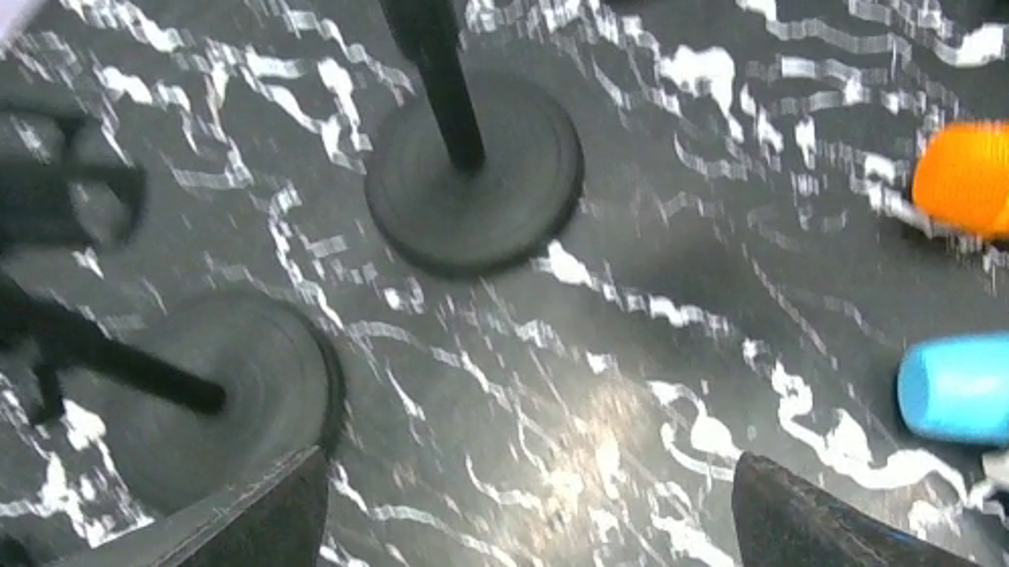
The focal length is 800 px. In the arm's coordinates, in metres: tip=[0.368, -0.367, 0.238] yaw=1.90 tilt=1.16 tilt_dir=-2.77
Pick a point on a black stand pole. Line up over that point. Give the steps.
Black stand pole: pixel (475, 181)
Going straight down, the gripper lands at: (567, 550)
Offset right in the image ≈ -0.045 m
Offset up in the image ≈ 0.173 m
Image right, in the arm's axes = (cos(yaw), sin(yaw)) = (cos(1.90), sin(1.90)) = (-0.323, 0.946)
Image up, in the arm's axes = (-sin(yaw), cos(yaw)) = (-0.946, -0.323)
Move = offset right · image right + offset up · image up = -0.045 · (-0.323, 0.946) + 0.173 · (-0.946, -0.323) = (-0.149, -0.098) m
New position = tip + move = (0.368, -0.367) + (-0.149, -0.098) = (0.219, -0.465) m
Distance to move = √((-0.149)² + (-0.098)²) = 0.178 m
Already lined up (within 0.02 m)? 0.178 ≥ 0.02, so no
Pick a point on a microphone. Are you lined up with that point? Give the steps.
Microphone: pixel (987, 177)
Going straight down, the gripper lands at: (567, 550)
Offset right in the image ≈ 0.182 m
Offset up in the image ≈ 0.153 m
Image right, in the arm's axes = (cos(yaw), sin(yaw)) = (cos(1.90), sin(1.90)) = (-0.323, 0.946)
Image up, in the arm's axes = (-sin(yaw), cos(yaw)) = (-0.946, -0.323)
Move = offset right · image right + offset up · image up = 0.182 · (-0.323, 0.946) + 0.153 · (-0.946, -0.323) = (-0.204, 0.123) m
New position = tip + move = (0.368, -0.367) + (-0.204, 0.123) = (0.164, -0.244) m
Distance to move = √((-0.204)² + 0.123²) = 0.238 m
Lined up (within 0.02 m)? 0.238 ≥ 0.02, so no
